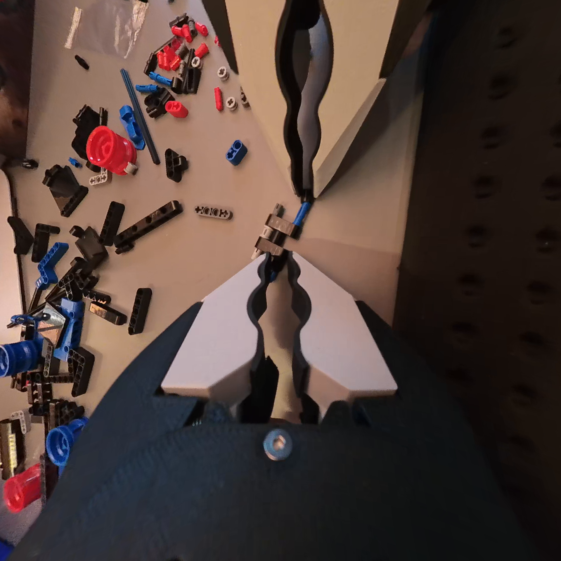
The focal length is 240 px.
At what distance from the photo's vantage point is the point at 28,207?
9.87 inches

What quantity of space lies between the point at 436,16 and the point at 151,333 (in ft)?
0.884

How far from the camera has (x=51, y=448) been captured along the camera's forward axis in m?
0.202

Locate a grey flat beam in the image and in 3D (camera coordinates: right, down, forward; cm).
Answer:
(213, 211), at (-4.8, -5.0, 17.0)

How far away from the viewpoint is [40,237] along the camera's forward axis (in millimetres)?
232

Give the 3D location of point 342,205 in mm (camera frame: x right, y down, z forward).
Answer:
(38, -46, 144)

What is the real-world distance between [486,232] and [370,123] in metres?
0.089

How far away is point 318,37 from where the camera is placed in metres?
0.150

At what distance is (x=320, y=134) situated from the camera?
0.361 ft

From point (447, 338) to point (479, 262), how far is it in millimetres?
37

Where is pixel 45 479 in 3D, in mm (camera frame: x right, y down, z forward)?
(-218, 185, 219)

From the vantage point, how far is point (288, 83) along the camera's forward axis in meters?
0.104

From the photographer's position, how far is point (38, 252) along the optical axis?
233 millimetres

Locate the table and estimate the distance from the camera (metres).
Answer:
(212, 181), 0.175 metres

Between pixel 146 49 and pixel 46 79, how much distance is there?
0.137 meters

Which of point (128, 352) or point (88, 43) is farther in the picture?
point (88, 43)

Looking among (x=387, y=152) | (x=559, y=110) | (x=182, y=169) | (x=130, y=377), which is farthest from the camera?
(x=182, y=169)

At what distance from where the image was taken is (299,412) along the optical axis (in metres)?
0.151

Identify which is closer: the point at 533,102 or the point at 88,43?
the point at 533,102
